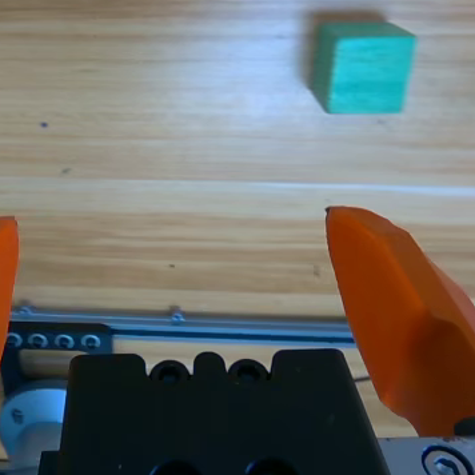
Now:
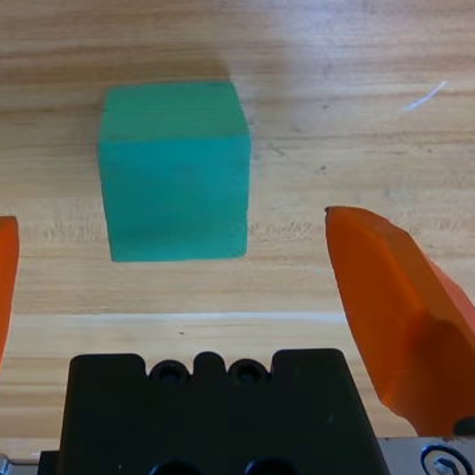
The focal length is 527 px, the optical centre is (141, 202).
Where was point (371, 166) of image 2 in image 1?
[462, 81]
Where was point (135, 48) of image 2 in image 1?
[336, 1]
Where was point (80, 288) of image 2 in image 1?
[267, 161]
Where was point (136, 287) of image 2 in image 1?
[303, 161]
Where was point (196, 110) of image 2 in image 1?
[377, 31]
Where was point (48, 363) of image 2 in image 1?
[230, 221]
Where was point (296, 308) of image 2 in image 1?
[403, 183]
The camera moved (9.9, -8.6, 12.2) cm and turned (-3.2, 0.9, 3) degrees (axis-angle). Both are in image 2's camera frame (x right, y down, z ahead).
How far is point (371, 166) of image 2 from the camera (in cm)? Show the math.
In image 1: (462, 81)
Lens distortion: small
With the camera's turn undone = (462, 81) rotated by (3.2, -0.9, -3) degrees = (448, 34)
Disparity in y = 34 − 166 = -132 px
Pixels from centre = 34 − 202 = -168 px
Depth = (focal length × move down − pixels from centre × move ahead) / disparity = (527 × (-8.6) − (-168) × 12.2) / (-132) = (-4532.2 − (-2049.6)) / (-132) = -2482.6 / (-132) = 18.8 cm
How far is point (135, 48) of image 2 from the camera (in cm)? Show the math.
In image 1: (336, 1)
Lens distortion: small
With the camera's turn undone = (336, 1) rotated by (3.2, -0.9, -3) degrees = (319, -42)
Disparity in x = 319 − 135 = 184 px
Pixels from centre = 319 − 141 = 178 px
Depth = (focal length × move right − pixels from centre × move ahead) / disparity = (527 × 9.9 − 178 × 12.2) / 184 = (5217.3 − 2171.6) / 184 = 3045.7 / 184 = 16.6 cm
